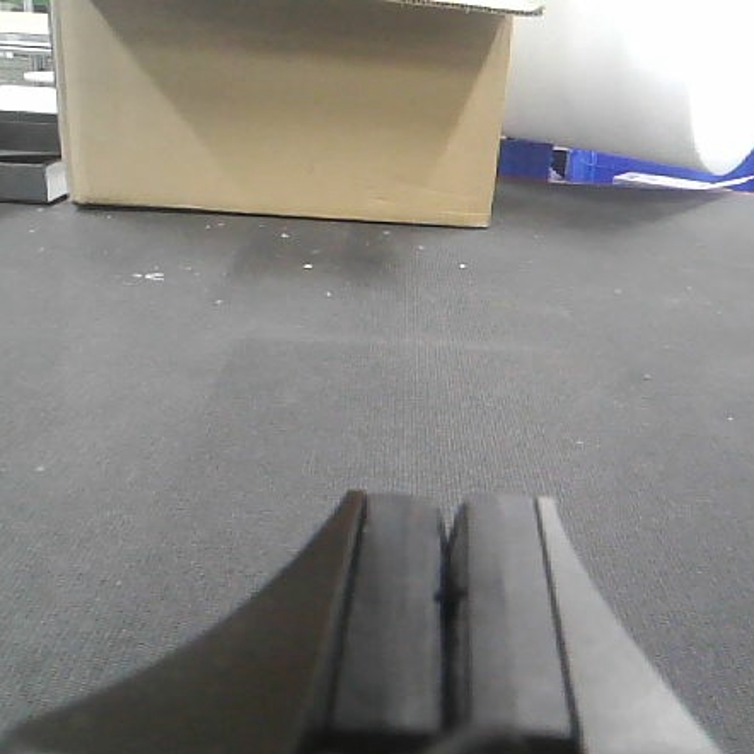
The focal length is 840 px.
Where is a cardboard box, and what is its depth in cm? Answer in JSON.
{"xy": [335, 110], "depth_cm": 87.4}
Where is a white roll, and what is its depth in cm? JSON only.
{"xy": [661, 81], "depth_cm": 99.6}
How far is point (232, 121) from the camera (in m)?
0.861
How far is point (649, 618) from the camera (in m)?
0.334
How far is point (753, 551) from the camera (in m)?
0.383
